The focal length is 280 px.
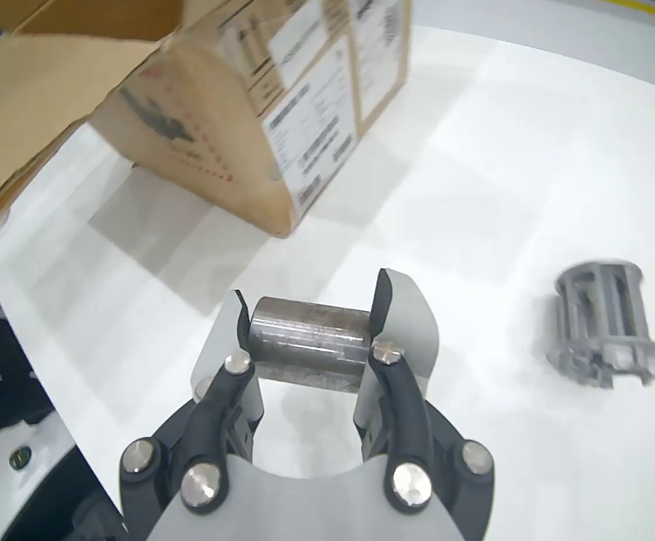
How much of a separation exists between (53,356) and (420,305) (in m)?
0.345

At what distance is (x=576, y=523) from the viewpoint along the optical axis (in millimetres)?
145

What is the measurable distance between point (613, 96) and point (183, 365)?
1.543ft

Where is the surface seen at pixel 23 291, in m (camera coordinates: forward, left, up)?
(0.301, 0.350, -0.024)

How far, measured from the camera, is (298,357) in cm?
10.8

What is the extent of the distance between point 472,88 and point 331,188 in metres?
0.188

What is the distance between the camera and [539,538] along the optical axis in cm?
14.6

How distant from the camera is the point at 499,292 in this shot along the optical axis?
20.6 cm

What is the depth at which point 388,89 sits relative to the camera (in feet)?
0.928

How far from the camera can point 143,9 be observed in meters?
0.294

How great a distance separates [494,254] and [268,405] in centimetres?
20.3

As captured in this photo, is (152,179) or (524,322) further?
(152,179)

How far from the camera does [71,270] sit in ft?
0.973

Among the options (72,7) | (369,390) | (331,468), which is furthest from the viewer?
(72,7)

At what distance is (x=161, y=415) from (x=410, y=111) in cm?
36.0

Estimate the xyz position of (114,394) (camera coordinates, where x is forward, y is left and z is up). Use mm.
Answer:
(226, 179, -105)

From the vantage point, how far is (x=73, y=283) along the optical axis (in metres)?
0.288

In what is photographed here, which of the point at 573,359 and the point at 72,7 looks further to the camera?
the point at 72,7

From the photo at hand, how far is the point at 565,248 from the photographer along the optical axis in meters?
0.210

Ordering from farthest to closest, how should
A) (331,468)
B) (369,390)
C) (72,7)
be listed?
(72,7) > (331,468) > (369,390)

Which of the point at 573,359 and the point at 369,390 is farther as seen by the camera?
the point at 573,359

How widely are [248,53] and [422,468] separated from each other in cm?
18.4

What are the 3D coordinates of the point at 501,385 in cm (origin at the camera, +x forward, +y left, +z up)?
(18.2, -11.2, -7.6)
